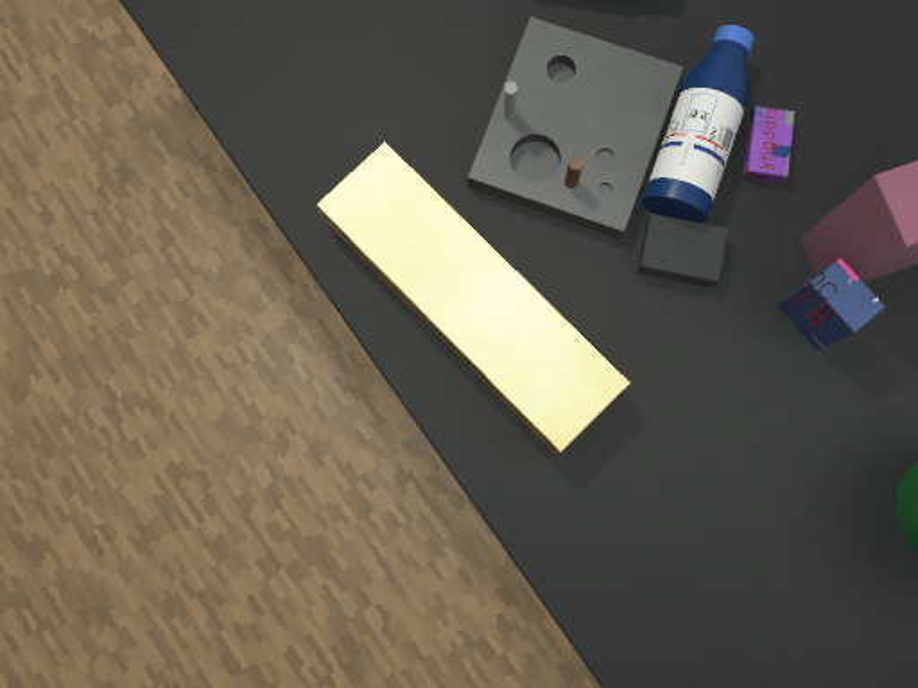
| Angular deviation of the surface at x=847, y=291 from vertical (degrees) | 90 |
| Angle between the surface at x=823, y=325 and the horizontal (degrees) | 90 |
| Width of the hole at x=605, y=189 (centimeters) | 1.1 |
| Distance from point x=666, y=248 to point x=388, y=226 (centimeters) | 21.2 |
